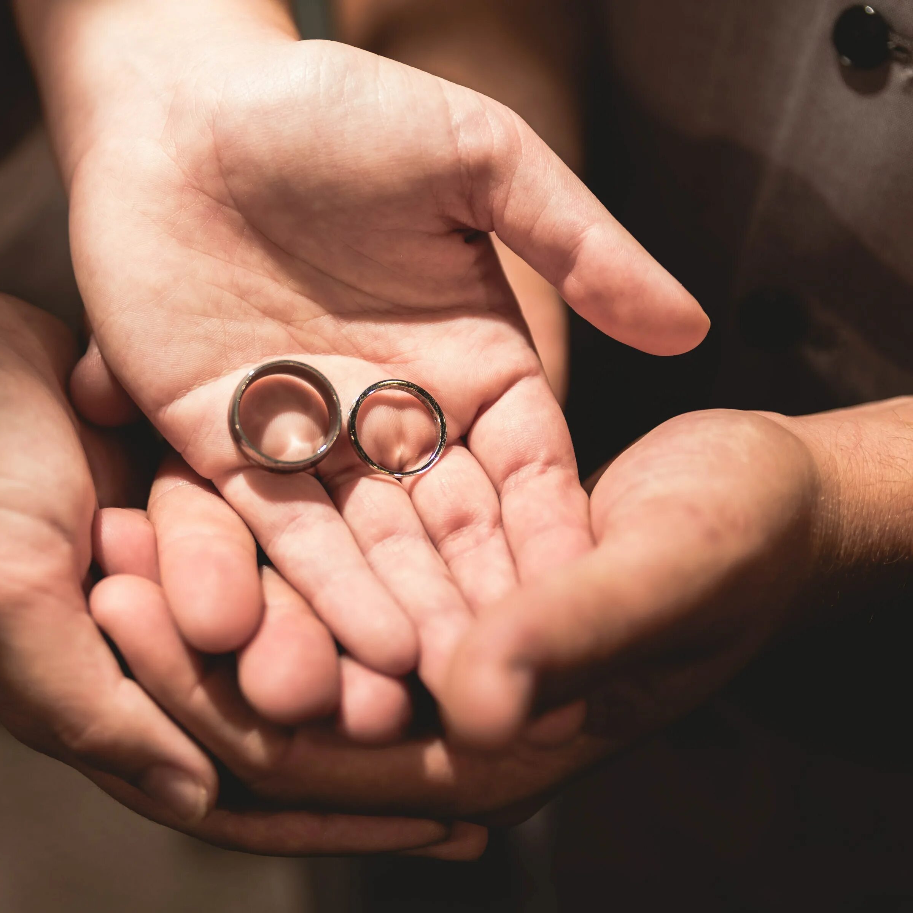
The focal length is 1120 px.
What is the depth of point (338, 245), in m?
0.229
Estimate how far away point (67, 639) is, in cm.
18.1
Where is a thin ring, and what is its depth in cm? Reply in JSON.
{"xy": [317, 387], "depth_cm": 22.5}
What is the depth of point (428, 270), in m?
0.230
